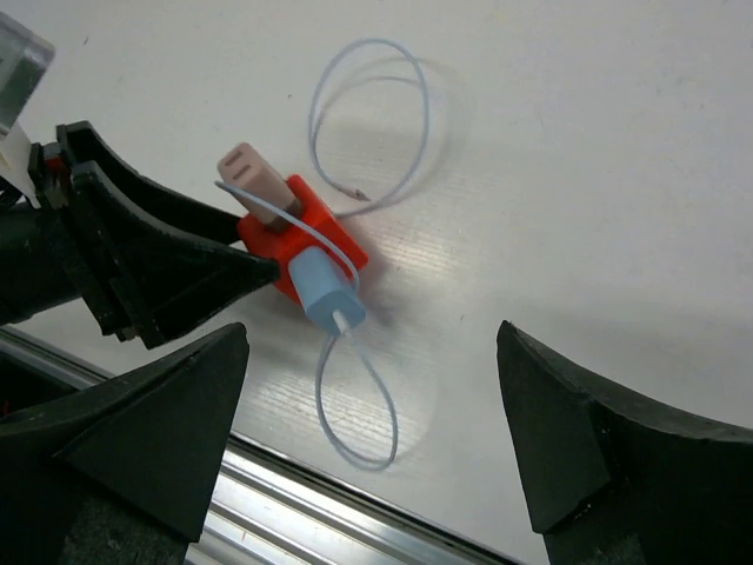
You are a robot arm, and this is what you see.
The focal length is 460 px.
How far must the jaws travel forward to reach the level of the beige-pink plug seen at column 244, row 170? In mm, please.
about 143 mm

The light blue plug seen at column 325, row 291, left or right of the fingertips, and how much? In mm, please.
left: 31 mm

how much left or right till im lined up with the beige-pink plug seen at column 244, row 170
In mm, please.
left: 80 mm

